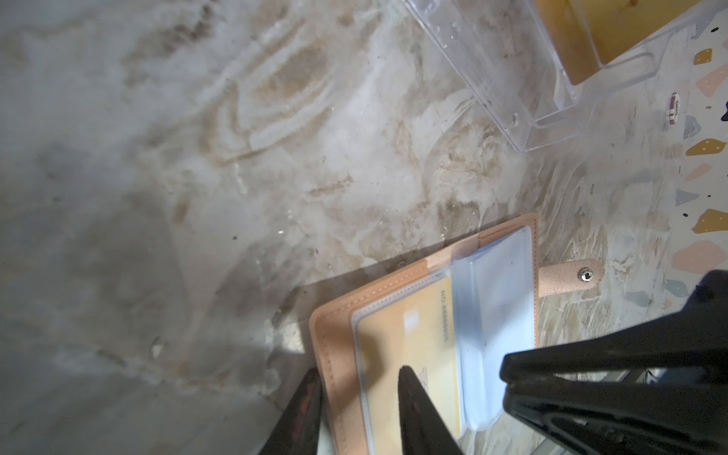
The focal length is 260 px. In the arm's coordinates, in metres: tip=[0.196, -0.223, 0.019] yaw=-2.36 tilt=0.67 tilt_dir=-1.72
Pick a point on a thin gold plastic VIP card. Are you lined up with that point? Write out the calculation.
Thin gold plastic VIP card: pixel (405, 332)
Where the gripper would land if lowered vertically: (350, 380)
Gap right in the picture ≈ 0.028 m
Gap up in the picture ≈ 0.011 m
Picture right, in the arm's axes = (cos(yaw), sin(yaw)) = (cos(-2.36), sin(-2.36)) = (-0.710, -0.704)
Picture up, in the arm's axes = (-sin(yaw), cos(yaw)) = (0.704, -0.710)
Move = gap right × picture right + gap up × picture up = 0.028 × (-0.710, -0.704) + 0.011 × (0.704, -0.710) = (-0.012, -0.028) m
Goal = tip + move = (0.196, -0.223) + (-0.012, -0.028) = (0.184, -0.251) m
Length of the move = √((-0.012)² + (-0.028)²) = 0.030 m
Lined up (within 0.02 m)? 0.030 ≥ 0.02, so no
